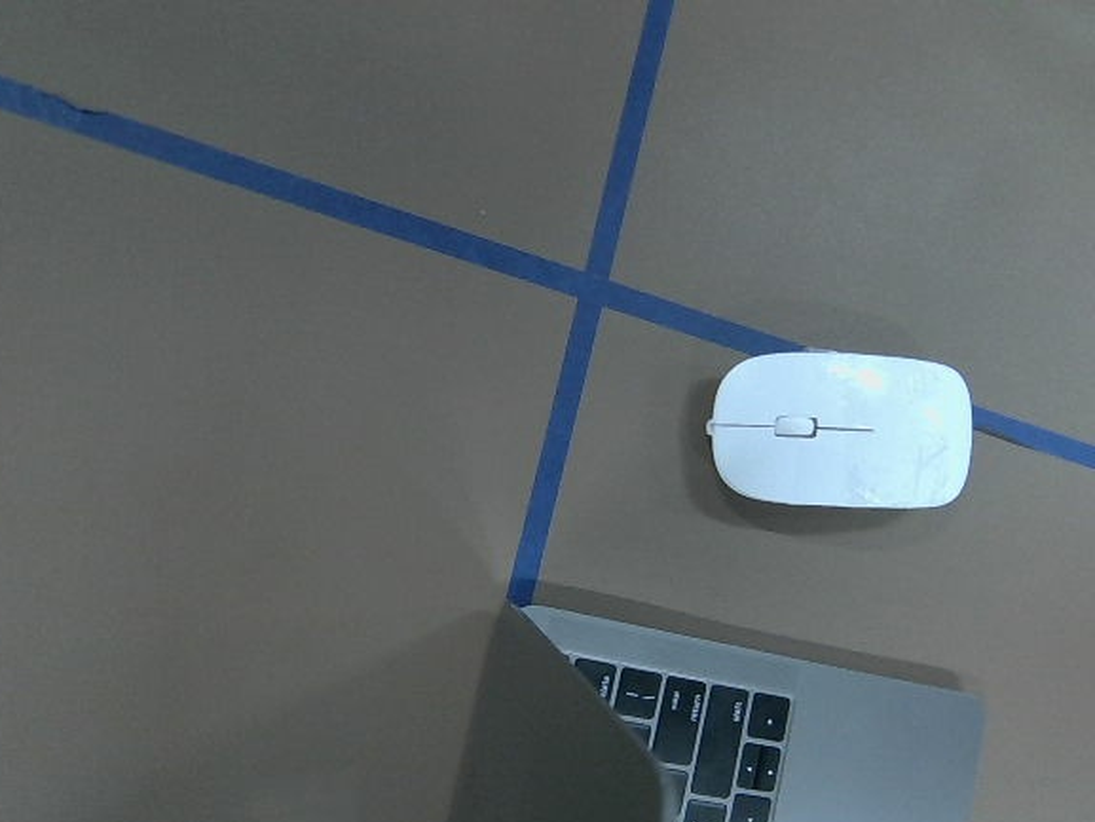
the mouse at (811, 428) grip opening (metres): 0.056
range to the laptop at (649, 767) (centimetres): 18.3
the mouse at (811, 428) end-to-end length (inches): 4.1
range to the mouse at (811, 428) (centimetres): 32.4
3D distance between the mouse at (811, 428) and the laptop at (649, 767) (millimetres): 181
